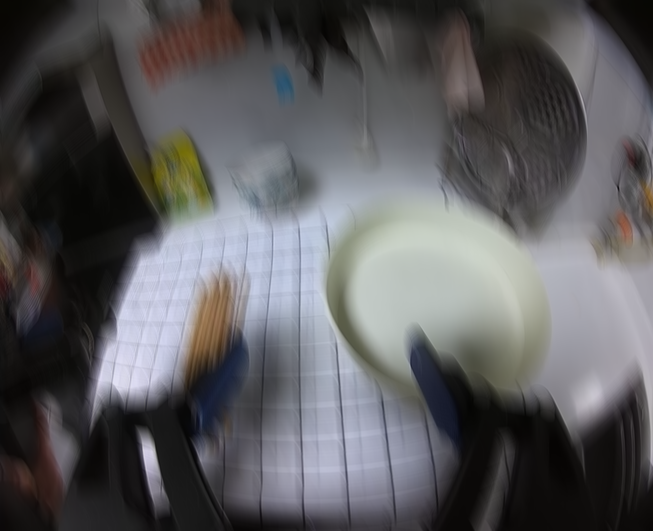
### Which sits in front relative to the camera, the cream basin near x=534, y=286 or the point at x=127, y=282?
the cream basin near x=534, y=286

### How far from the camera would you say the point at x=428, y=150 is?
18.9 inches

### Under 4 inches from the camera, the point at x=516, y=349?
nope

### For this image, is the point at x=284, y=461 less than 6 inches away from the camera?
nope

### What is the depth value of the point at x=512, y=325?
10.3 inches

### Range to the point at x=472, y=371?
9.4 inches

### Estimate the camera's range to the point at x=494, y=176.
13.2 inches

